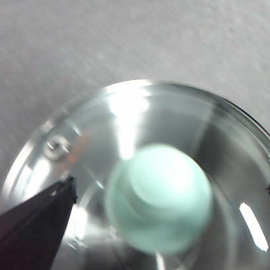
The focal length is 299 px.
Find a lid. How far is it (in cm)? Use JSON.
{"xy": [149, 177], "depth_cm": 12.2}
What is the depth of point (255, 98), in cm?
37.7
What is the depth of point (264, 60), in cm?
41.1
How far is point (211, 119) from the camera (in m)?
0.199
